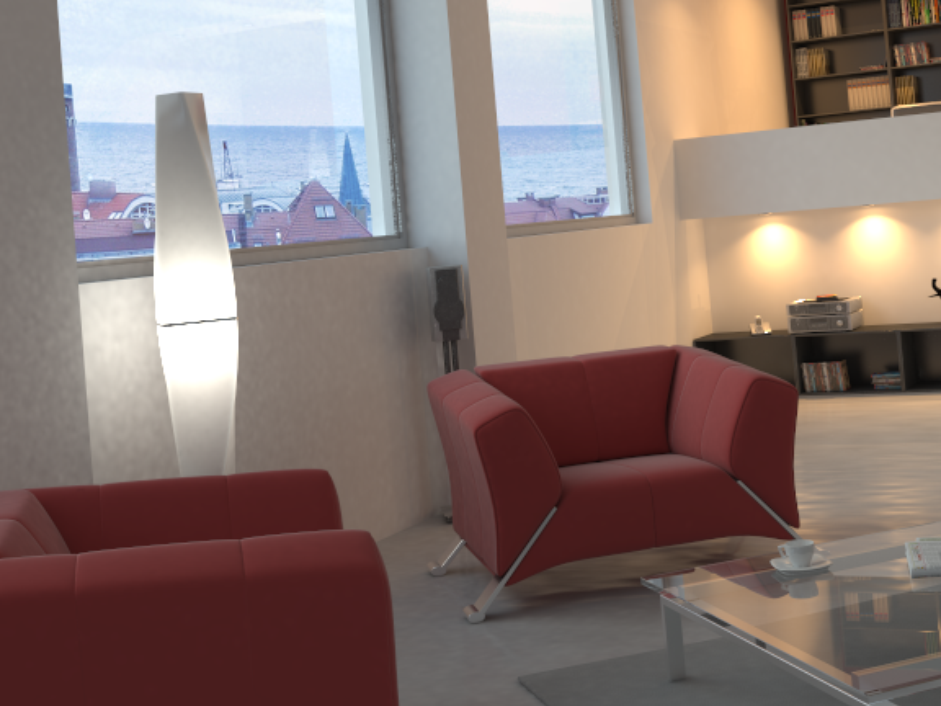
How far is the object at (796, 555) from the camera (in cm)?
386.7
